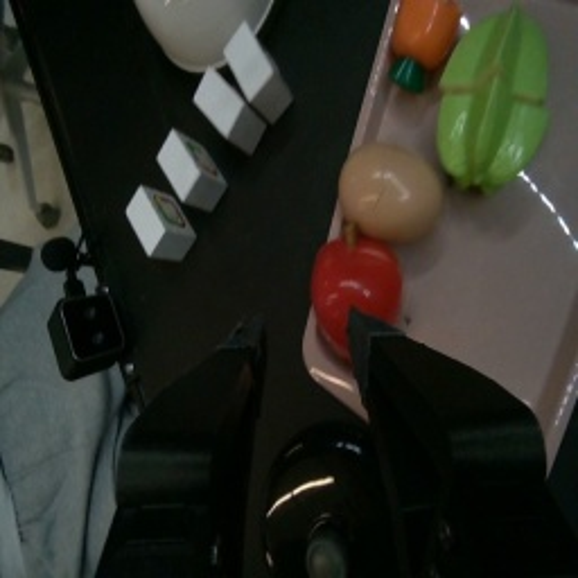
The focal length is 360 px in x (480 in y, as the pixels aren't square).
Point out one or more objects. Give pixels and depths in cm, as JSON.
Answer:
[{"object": "pink tray", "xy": [531, 267], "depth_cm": 20.4}, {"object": "red apple", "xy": [355, 283], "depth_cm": 19.7}]

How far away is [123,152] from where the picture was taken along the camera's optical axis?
34.6cm

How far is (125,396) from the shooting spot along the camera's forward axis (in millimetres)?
352

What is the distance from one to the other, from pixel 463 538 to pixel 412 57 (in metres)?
0.200

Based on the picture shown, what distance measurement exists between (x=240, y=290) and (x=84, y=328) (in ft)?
0.465

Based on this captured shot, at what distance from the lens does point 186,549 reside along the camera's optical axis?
0.065 m

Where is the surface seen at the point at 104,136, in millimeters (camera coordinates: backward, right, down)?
(-358, -189, -115)

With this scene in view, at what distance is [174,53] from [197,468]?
29.9cm

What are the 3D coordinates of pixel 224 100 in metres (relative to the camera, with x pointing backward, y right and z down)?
(-0.244, -0.046, -0.097)

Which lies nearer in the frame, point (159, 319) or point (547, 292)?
point (547, 292)

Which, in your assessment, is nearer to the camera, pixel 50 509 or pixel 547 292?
pixel 547 292

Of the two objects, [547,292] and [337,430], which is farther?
[337,430]

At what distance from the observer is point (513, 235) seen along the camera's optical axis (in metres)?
0.208

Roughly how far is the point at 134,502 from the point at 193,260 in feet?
0.808

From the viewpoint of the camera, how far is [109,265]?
0.348 m

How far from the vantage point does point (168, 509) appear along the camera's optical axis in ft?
0.229

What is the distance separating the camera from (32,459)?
15.59 inches

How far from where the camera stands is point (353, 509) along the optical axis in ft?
0.732
